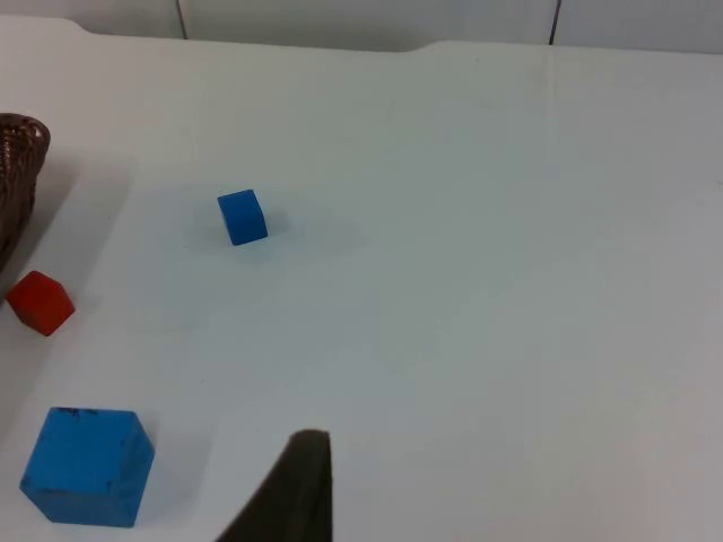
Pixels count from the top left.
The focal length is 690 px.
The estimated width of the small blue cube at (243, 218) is 3.0 cm.
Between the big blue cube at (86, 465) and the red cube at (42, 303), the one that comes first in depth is the big blue cube.
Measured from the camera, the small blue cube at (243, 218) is 52.6 cm away.
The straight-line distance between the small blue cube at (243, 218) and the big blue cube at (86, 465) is 22.1 cm.
